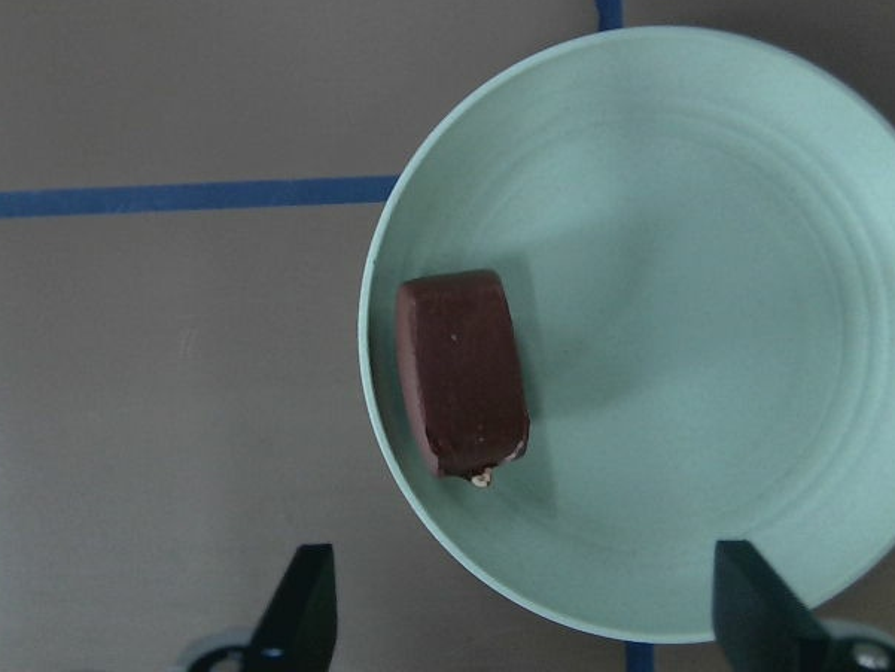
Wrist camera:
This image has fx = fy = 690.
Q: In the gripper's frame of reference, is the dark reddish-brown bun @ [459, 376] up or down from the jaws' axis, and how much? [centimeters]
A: It's 3.4 cm up.
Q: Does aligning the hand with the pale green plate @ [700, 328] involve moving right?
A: Yep
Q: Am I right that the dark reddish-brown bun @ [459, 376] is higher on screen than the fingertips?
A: Yep.
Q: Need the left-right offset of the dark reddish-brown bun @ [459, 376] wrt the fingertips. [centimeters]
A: It comes to 1.5 cm left.
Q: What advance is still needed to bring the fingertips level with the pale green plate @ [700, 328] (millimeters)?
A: Approximately 92 mm.
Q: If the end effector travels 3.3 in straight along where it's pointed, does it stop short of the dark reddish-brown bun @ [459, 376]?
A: Nope
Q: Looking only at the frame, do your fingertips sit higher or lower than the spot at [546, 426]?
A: The fingertips are lower in the frame.
